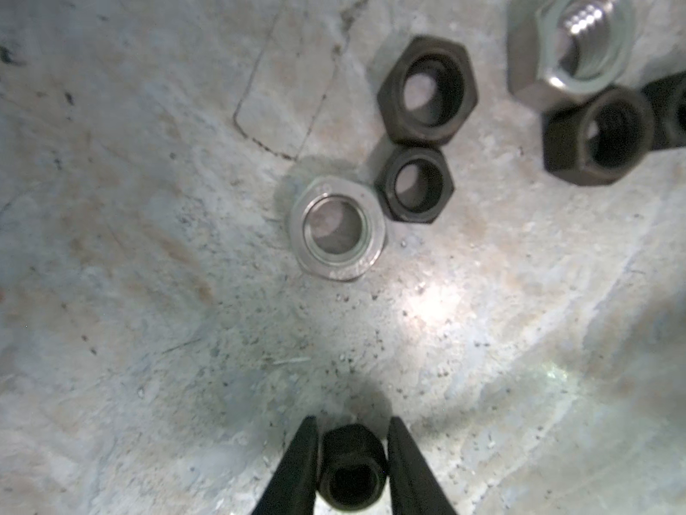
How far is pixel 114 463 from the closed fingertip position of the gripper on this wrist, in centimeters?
7.7

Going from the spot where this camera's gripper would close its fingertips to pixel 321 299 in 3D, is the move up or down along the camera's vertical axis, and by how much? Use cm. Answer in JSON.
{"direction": "up", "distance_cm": 4.1}

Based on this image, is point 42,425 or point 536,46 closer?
point 536,46

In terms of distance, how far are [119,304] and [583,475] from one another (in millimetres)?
170

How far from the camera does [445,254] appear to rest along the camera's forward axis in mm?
87

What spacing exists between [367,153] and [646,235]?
92mm

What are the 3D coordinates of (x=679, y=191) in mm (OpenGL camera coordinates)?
(104, 19, -86)

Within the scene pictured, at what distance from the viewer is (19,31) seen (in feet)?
0.233

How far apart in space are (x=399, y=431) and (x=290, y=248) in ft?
0.193

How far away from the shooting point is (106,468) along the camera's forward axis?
95mm

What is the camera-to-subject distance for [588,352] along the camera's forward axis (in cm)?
9.6

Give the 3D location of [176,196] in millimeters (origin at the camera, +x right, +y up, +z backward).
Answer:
(-45, 15, -80)

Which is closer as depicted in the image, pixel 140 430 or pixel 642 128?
pixel 642 128

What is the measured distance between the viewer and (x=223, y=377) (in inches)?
3.56

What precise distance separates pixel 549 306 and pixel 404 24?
0.291 ft

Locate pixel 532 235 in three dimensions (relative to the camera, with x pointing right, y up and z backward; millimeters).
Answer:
(58, 6, -87)

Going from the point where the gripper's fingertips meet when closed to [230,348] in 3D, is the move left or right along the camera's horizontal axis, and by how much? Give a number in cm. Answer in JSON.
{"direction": "left", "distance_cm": 3.7}

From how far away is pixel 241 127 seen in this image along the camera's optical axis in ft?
0.253

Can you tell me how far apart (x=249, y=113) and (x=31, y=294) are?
0.251 feet

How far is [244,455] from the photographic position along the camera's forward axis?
96 mm

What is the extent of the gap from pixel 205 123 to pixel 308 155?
1.06 inches

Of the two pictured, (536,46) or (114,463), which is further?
(114,463)

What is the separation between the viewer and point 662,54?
0.079 meters

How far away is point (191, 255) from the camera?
0.083 meters

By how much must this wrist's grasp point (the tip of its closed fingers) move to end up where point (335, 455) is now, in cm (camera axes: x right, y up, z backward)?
(-0.4, -0.2, 0.8)
